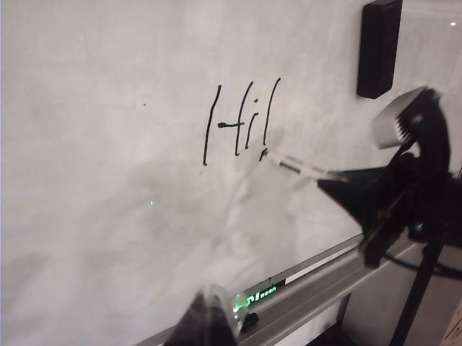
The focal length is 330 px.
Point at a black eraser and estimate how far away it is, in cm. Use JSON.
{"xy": [379, 47], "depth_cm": 41.9}
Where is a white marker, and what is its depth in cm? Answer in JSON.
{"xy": [299, 168], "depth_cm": 37.1}
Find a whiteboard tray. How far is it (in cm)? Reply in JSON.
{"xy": [325, 285], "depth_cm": 59.6}
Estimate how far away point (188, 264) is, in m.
0.397
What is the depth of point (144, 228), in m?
0.333
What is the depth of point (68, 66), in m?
0.233
